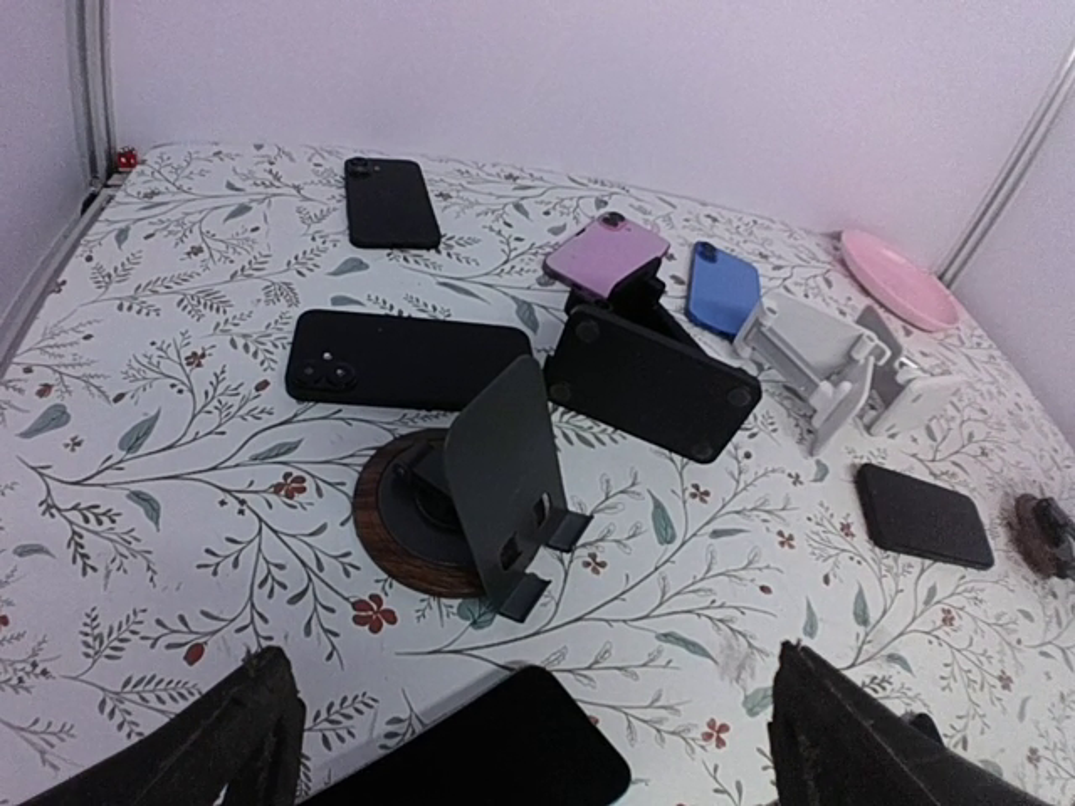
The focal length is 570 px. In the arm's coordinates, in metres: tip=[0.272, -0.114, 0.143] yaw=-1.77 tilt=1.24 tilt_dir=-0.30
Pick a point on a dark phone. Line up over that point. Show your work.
Dark phone: pixel (919, 519)
Where the gripper would land: (440, 767)
Gap right in the picture ≈ 0.325 m
Gap up in the picture ≈ 0.151 m
Picture right, in the arm's axes = (cos(yaw), sin(yaw)) = (cos(-1.77), sin(-1.77)) = (-0.198, -0.980)
Picture up, in the arm's axes = (-sin(yaw), cos(yaw)) = (0.980, -0.198)
Move = gap right × picture right + gap up × picture up = 0.325 × (-0.198, -0.980) + 0.151 × (0.980, -0.198) = (0.084, -0.348) m
Goal = tip + move = (0.272, -0.114) + (0.084, -0.348) = (0.356, -0.462) m
Length of the move = √(0.084² + (-0.348)²) = 0.358 m
Lined up to begin with (within 0.02 m)? 0.358 ≥ 0.02, so no
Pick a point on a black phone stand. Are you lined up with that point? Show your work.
Black phone stand: pixel (457, 474)
Where the gripper would land: (440, 767)
Gap right in the picture ≈ -0.011 m (as if seen from straight overhead; perspective puts the point's pixel right of the landing spot)
Gap up in the picture ≈ 0.093 m
Picture right, in the arm's axes = (cos(yaw), sin(yaw)) = (cos(-1.77), sin(-1.77)) = (-0.198, -0.980)
Picture up, in the arm's axes = (-sin(yaw), cos(yaw)) = (0.980, -0.198)
Move = gap right × picture right + gap up × picture up = -0.011 × (-0.198, -0.980) + 0.093 × (0.980, -0.198) = (0.093, -0.008) m
Goal = tip + move = (0.272, -0.114) + (0.093, -0.008) = (0.365, -0.122) m
Length of the move = √(0.093² + (-0.008)²) = 0.093 m
Lined up (within 0.02 m)? 0.093 ≥ 0.02, so no
